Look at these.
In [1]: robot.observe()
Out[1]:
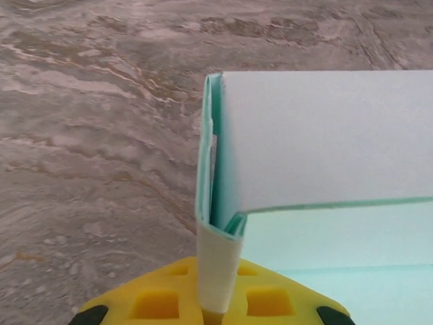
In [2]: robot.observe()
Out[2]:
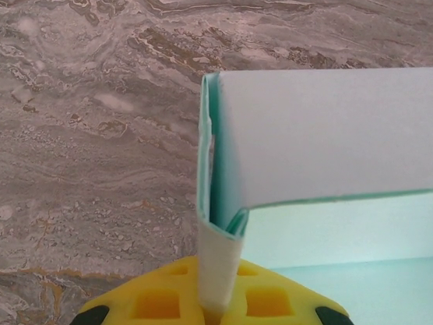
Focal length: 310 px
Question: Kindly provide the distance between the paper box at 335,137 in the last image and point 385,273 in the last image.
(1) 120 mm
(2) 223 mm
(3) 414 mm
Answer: 1

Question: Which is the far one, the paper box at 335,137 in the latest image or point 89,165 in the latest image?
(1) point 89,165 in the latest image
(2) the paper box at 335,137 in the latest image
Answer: 1

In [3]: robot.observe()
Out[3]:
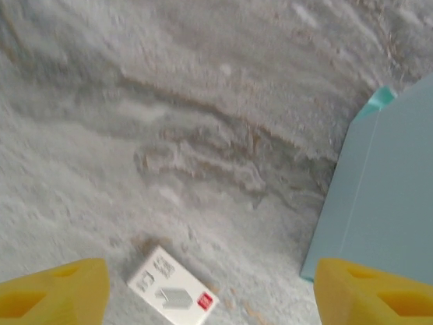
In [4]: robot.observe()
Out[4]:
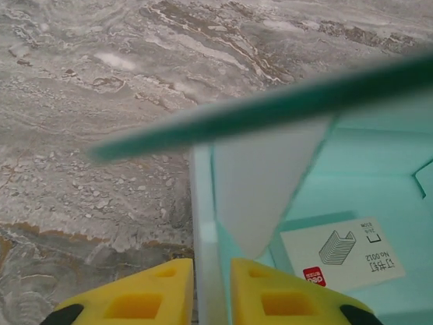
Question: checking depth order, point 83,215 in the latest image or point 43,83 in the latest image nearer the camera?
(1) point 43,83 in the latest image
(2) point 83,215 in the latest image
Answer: 2

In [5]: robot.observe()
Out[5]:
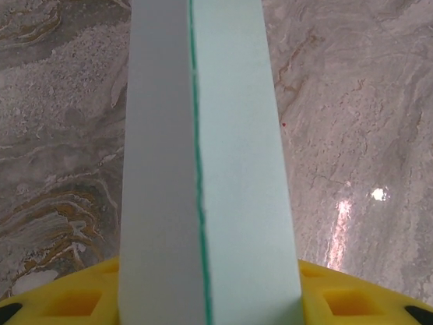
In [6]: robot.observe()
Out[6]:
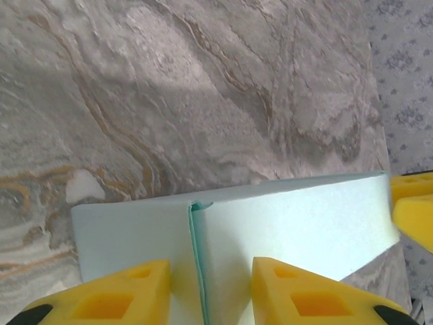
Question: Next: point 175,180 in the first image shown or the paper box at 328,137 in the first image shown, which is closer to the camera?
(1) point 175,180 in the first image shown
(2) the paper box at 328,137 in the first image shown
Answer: 2

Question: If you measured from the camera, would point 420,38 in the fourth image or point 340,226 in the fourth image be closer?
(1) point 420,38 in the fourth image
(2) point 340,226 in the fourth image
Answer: 2

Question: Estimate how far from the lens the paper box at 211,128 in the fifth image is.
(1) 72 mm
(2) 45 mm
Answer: 1

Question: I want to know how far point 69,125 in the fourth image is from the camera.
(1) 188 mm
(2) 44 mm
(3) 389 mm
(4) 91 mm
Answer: 1

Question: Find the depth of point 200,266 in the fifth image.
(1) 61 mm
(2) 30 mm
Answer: 1

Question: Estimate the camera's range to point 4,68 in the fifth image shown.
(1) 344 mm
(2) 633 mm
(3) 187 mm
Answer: 3

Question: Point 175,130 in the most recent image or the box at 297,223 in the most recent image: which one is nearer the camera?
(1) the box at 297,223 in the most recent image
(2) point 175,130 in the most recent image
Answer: 1

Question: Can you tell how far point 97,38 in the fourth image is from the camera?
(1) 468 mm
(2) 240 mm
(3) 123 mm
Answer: 2

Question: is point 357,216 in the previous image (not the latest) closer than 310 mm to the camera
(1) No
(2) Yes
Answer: 2

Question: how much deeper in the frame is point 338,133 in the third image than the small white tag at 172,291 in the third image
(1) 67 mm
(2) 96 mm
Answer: 2

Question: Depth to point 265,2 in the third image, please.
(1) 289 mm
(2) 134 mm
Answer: 1

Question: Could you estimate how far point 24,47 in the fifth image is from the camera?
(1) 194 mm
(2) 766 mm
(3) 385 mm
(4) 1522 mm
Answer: 1

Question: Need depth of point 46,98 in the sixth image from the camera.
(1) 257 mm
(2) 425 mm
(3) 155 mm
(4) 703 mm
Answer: 3

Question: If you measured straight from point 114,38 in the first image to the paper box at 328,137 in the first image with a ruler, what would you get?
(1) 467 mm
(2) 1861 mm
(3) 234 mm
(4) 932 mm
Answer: 3

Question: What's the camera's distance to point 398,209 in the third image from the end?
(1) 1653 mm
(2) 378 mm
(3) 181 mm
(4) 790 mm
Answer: 3

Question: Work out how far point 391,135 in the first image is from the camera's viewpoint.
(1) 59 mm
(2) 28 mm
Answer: 1

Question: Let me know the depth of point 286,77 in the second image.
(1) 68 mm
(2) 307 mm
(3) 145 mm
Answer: 1

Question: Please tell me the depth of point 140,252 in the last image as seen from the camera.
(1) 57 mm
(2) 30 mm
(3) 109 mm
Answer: 3

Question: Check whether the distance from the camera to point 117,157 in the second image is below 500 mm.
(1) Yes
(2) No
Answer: 1

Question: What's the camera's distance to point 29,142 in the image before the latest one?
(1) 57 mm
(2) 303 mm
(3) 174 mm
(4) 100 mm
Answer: 3

